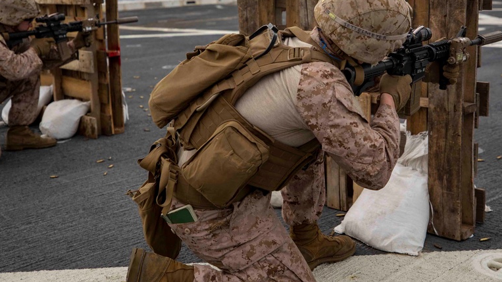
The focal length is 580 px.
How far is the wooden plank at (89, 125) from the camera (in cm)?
605.9
